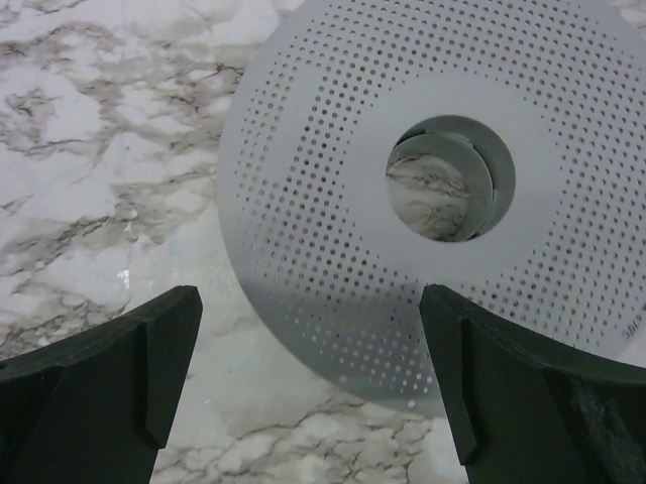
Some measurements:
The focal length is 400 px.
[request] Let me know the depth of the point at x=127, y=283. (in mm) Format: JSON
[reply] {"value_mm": 238}
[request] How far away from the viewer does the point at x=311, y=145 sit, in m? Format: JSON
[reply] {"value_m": 0.167}
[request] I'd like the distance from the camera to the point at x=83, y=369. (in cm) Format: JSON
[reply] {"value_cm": 7.8}
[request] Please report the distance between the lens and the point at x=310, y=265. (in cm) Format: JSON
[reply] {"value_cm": 16.5}
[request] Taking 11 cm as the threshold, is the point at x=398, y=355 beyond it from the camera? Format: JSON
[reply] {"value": true}
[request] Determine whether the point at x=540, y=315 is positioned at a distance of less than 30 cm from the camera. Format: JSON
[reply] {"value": true}
